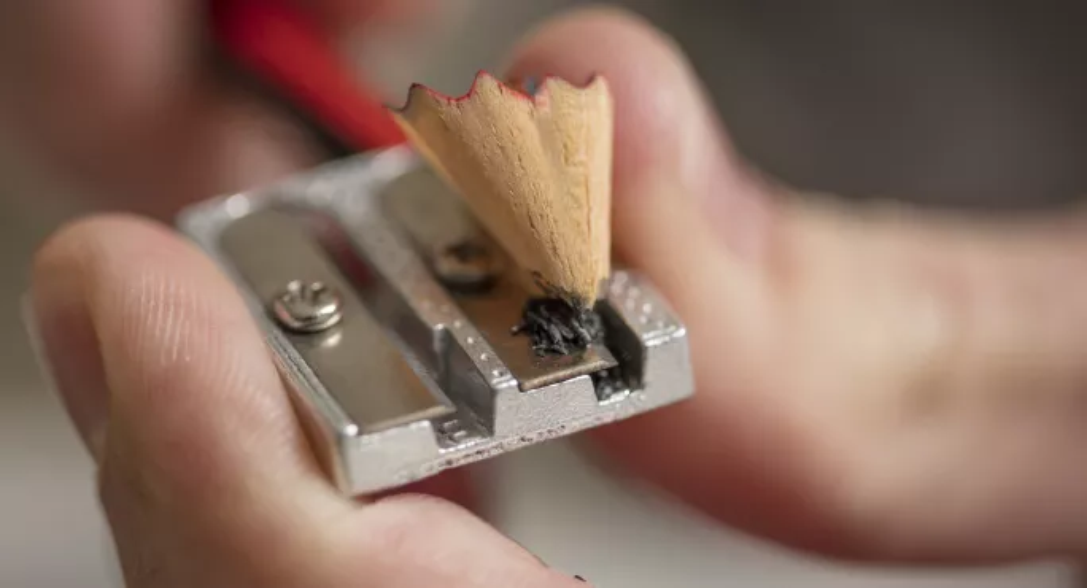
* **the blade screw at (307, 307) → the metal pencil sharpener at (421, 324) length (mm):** 8
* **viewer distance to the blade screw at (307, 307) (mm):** 143
